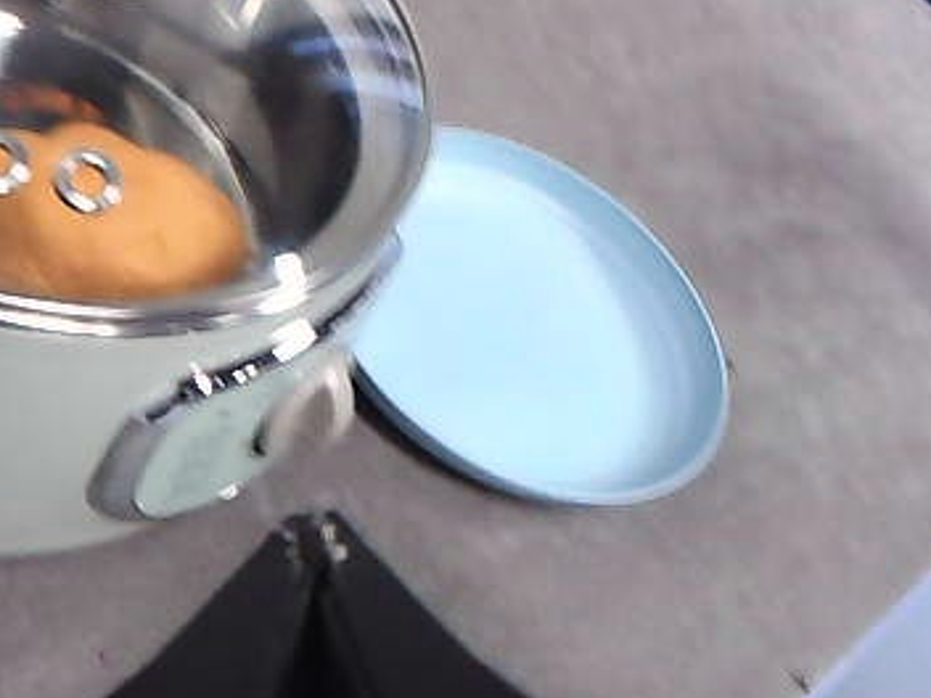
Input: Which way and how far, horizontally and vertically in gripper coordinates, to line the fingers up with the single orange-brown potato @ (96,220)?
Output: left 6.2 centimeters and down 2.4 centimeters
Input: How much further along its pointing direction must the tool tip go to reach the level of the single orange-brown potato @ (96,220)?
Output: 21.5 centimeters
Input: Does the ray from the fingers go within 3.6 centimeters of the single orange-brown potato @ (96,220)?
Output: no
